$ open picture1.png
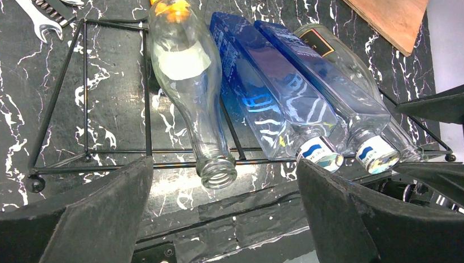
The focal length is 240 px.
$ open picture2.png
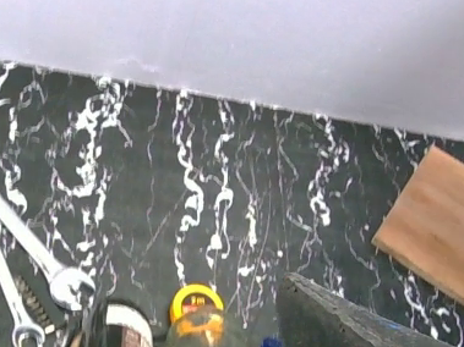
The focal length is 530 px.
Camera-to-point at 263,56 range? 764 mm
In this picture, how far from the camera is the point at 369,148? 831 mm
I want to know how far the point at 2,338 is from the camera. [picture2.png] 490 mm
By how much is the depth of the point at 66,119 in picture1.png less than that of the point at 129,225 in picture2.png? 278 mm
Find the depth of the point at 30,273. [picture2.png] 540 mm
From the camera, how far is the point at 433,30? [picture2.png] 755 mm
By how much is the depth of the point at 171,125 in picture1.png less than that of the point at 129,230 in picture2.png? 214 mm
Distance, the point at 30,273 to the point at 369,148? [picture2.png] 523 mm
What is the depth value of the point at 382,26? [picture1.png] 585 mm
